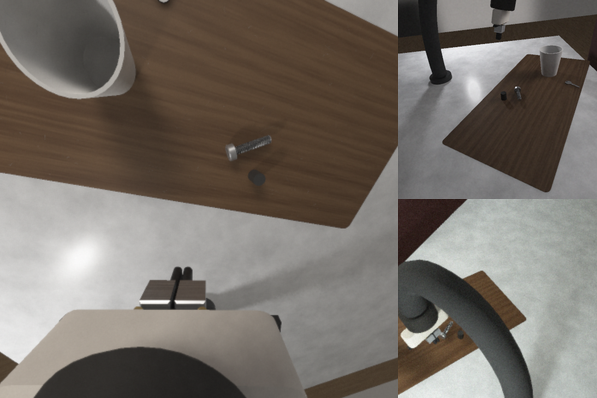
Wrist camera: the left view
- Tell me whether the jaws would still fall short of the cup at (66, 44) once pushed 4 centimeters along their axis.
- Yep
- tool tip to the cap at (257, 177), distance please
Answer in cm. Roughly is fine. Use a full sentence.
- The straight-line distance between the gripper tips and the cap at (257, 177) is 18 centimeters.
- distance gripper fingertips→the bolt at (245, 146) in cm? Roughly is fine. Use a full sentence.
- The gap between the jaw tips and the bolt at (245, 146) is about 19 centimeters.
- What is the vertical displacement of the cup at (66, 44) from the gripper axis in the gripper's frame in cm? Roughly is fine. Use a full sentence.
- For the arm to point straight at the cup at (66, 44), its up/down shift in the gripper's own frame is 20 centimeters up.
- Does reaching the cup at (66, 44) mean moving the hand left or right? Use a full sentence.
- The side of the gripper that the cup at (66, 44) is on is the left.
